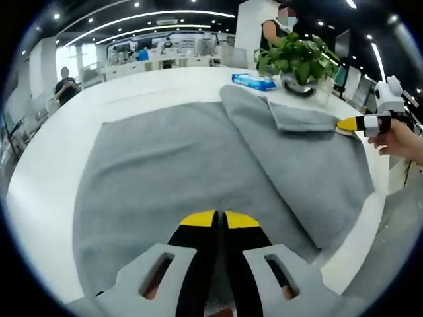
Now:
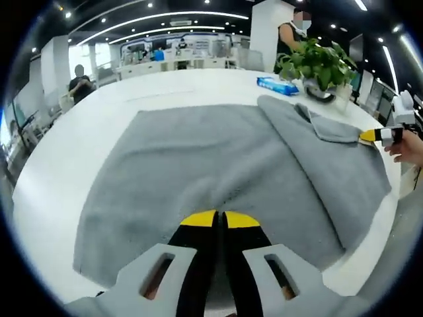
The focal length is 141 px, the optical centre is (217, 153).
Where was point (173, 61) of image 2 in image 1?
[158, 60]
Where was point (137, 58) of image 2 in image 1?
[122, 58]
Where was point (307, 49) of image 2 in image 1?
[285, 44]
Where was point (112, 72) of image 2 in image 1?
[97, 73]
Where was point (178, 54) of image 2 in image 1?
[163, 53]
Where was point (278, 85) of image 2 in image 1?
[253, 81]
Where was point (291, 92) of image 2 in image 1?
[267, 88]
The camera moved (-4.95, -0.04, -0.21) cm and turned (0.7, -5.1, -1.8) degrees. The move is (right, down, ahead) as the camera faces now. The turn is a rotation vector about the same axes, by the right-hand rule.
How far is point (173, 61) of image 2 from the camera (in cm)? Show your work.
Same point in image 1: (158, 60)
Lens distortion: too large to triangulate
Depth ≈ 240.8 cm
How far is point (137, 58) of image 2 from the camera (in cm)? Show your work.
Same point in image 1: (122, 58)
Lens distortion: too large to triangulate
Depth ≈ 344.7 cm
